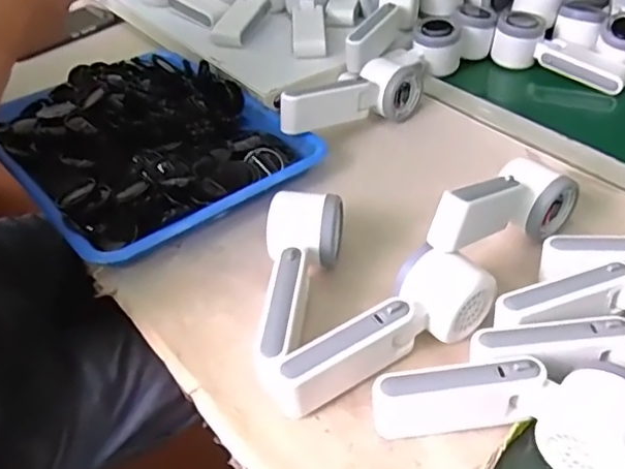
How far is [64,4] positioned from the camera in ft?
1.736

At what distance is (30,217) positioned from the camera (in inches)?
35.04

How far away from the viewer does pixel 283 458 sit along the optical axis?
374mm

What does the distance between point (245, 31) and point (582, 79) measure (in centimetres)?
41.8

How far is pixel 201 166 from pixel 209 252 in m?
0.112

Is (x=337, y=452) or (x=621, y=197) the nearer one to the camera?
(x=337, y=452)

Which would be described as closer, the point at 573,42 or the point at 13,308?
the point at 13,308

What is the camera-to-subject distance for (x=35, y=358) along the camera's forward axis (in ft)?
1.912

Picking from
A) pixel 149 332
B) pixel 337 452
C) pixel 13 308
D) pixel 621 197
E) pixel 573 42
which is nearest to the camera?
pixel 337 452

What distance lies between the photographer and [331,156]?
60.9 centimetres

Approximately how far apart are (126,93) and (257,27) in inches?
8.46

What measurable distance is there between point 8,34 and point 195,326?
267 millimetres

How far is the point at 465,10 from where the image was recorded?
2.620ft

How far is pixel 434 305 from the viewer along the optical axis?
41.0cm

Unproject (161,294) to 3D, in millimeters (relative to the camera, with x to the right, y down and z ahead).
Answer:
(-120, 48, 489)

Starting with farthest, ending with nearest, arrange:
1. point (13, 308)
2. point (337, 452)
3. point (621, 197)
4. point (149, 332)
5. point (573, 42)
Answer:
1. point (573, 42)
2. point (13, 308)
3. point (621, 197)
4. point (149, 332)
5. point (337, 452)

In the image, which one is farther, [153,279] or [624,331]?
[153,279]

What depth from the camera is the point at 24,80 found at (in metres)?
0.815

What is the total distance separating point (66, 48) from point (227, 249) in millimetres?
528

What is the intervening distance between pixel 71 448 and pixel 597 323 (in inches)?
19.21

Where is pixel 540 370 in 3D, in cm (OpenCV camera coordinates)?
(13.7, 8.1, 35.7)

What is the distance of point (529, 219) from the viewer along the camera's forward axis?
18.94 inches

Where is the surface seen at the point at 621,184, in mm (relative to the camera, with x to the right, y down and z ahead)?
(290, -47, 556)
